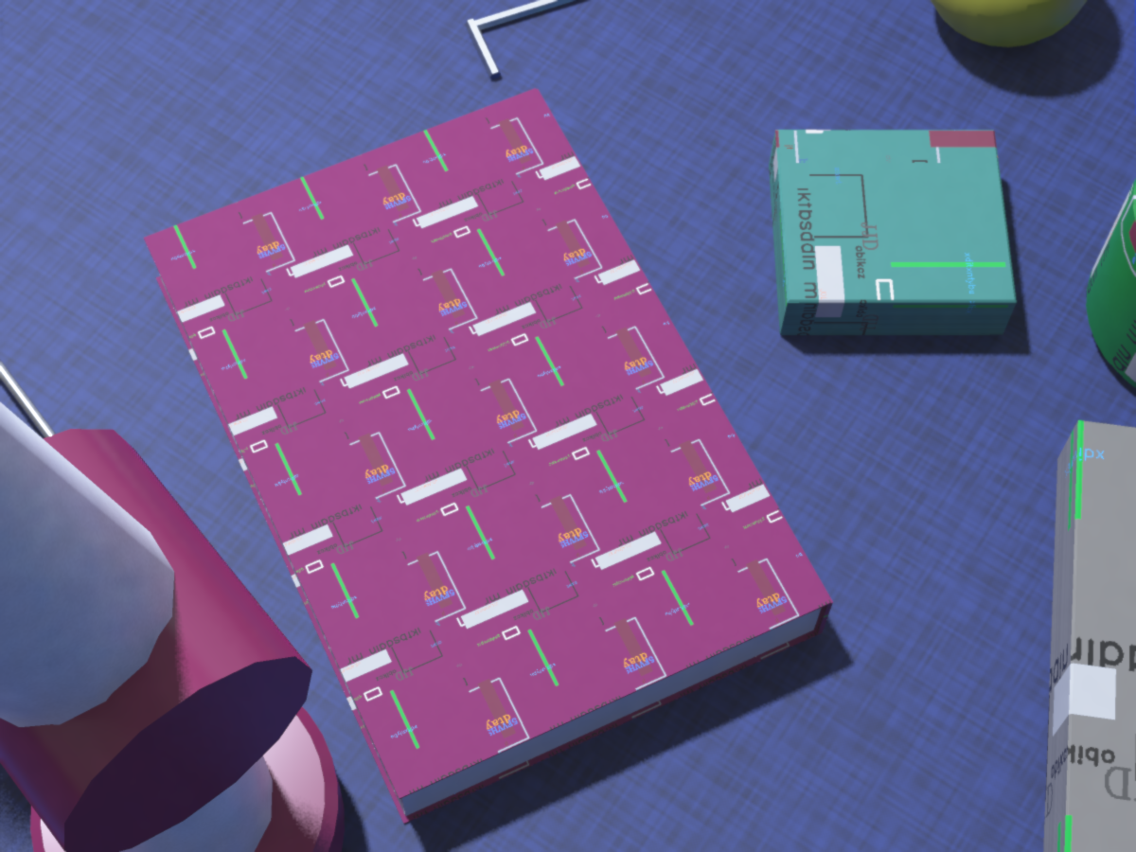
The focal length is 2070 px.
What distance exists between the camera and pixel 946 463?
76.1cm

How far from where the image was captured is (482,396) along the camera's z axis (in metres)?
0.736

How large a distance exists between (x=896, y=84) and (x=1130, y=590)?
0.243 meters

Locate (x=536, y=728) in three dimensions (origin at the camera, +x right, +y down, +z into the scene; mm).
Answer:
(-10, 99, 681)

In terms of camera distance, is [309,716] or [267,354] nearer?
[309,716]

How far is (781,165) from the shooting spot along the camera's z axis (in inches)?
31.01

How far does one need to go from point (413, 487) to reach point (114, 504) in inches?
9.37

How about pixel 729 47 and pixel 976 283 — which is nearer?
pixel 976 283

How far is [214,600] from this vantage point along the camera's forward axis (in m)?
0.511

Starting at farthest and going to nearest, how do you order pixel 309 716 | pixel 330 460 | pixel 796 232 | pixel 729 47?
pixel 729 47 > pixel 796 232 > pixel 330 460 > pixel 309 716

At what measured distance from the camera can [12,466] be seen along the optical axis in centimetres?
41.1

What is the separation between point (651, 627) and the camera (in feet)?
2.289

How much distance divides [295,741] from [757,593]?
16.3cm

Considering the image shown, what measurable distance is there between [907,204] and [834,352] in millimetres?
62

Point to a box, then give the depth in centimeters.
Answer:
(890, 233), 77.5 centimeters

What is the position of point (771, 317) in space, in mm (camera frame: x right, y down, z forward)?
(77, -41, 787)

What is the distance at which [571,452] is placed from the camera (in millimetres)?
727

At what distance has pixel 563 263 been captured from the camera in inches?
29.98
